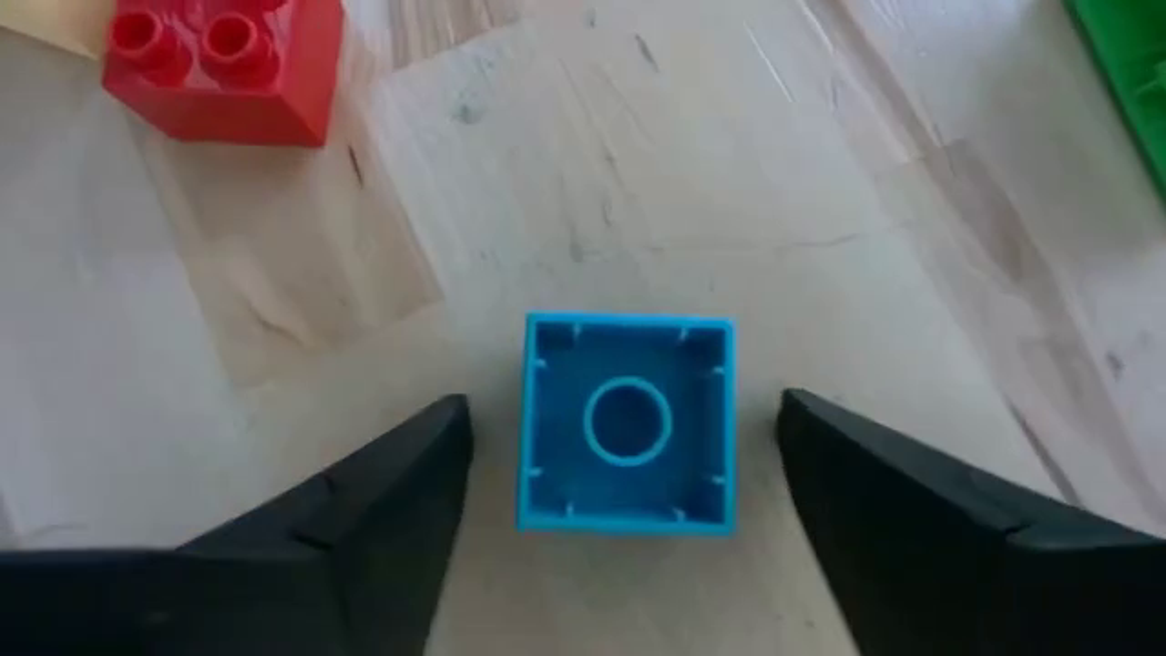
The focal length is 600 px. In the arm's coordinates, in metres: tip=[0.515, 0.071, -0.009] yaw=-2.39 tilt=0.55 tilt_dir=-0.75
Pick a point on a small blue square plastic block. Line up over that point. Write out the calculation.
Small blue square plastic block: at (627, 423)
Spot straight below the gripper: (638, 426)
Error right in the picture ≈ -0.002 m
Error up in the picture ≈ 0.001 m
Picture right, in the arm's axes = (cos(yaw), sin(yaw)) = (cos(-2.39), sin(-2.39)) = (-0.731, -0.683)
Picture up, in the arm's axes = (-sin(yaw), cos(yaw)) = (0.683, -0.731)
Move = error right × picture right + error up × picture up = -0.002 × (-0.731, -0.683) + 0.001 × (0.683, -0.731) = (0.002, 0.001) m
Target = tip + move = (0.515, 0.071) + (0.002, 0.001) = (0.517, 0.072) m
Length of the move = √(0.002² + 0.001²) = 0.002 m
Lined up to begin with (within 0.02 m)? 0.002 < 0.02, so yes
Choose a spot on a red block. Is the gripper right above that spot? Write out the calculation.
Red block: at (223, 68)
Spot straight below the gripper: (638, 426)
Error right in the picture ≈ -0.070 m
Error up in the picture ≈ 0.058 m
Picture right, in the arm's axes = (cos(yaw), sin(yaw)) = (cos(-2.39), sin(-2.39)) = (-0.731, -0.683)
Picture up, in the arm's axes = (-sin(yaw), cos(yaw)) = (0.683, -0.731)
Move = error right × picture right + error up × picture up = -0.070 × (-0.731, -0.683) + 0.058 × (0.683, -0.731) = (0.091, 0.005) m
Target = tip + move = (0.515, 0.071) + (0.091, 0.005) = (0.606, 0.076) m
Length of the move = √(0.091² + 0.005²) = 0.091 m
Lined up (within 0.02 m)? 0.091 ≥ 0.02, so no
